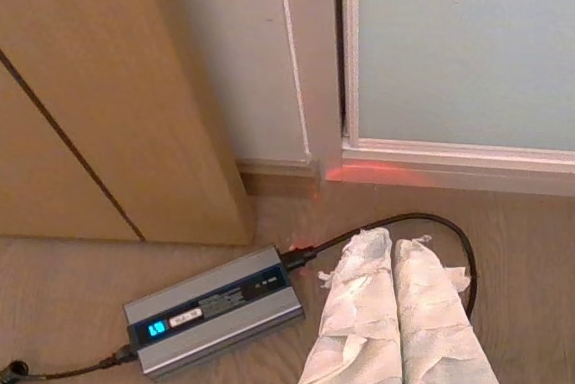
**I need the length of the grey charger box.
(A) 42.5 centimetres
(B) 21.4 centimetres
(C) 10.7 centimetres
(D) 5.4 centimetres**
(B) 21.4 centimetres

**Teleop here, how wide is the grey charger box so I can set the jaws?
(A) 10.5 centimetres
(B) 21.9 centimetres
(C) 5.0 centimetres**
(A) 10.5 centimetres

